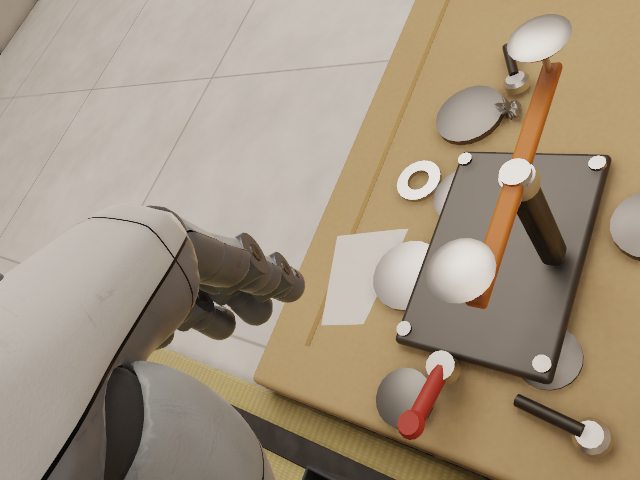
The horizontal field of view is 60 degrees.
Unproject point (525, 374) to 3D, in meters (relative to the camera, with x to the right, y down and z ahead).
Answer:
(0.183, 0.119, 0.494)

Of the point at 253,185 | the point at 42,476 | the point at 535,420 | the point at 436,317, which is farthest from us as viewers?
the point at 253,185

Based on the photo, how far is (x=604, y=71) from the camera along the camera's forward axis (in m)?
0.613

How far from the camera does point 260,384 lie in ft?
2.189

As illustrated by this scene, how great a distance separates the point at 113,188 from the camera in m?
1.185

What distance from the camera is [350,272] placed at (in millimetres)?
667

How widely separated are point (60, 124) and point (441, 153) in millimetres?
1199

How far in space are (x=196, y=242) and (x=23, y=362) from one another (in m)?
0.072

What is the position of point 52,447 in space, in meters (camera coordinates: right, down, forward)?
(-0.036, 0.028, 0.075)

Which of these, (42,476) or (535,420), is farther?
(535,420)

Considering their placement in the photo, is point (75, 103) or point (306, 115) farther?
point (75, 103)

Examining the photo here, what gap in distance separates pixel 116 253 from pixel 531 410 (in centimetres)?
45.2

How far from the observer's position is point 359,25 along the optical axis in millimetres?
996

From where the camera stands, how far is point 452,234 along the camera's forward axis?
0.601 meters

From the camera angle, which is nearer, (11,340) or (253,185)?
(11,340)

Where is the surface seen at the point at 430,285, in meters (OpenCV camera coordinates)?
(0.075, 0.031, 0.375)

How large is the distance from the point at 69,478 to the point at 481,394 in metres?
0.493

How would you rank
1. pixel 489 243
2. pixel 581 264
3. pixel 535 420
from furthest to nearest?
1. pixel 581 264
2. pixel 535 420
3. pixel 489 243

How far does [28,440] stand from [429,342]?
0.511 m

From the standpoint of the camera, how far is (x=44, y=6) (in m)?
2.127

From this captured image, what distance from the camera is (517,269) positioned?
54.3cm

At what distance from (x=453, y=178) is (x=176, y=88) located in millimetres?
820

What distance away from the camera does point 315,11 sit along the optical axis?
1095 mm
